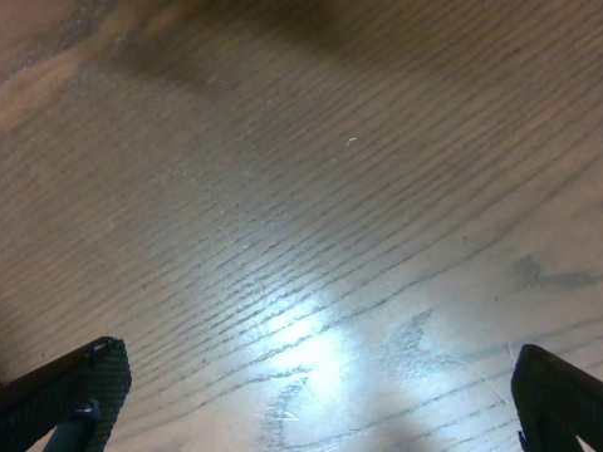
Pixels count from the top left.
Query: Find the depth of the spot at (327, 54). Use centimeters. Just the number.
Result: 17.7
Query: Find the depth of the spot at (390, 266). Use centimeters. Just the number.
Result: 20.5
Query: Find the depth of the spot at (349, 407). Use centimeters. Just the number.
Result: 23.0
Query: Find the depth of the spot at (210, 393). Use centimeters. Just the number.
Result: 22.7
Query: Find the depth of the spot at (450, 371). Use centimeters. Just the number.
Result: 22.3
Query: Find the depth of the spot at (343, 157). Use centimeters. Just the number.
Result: 19.0
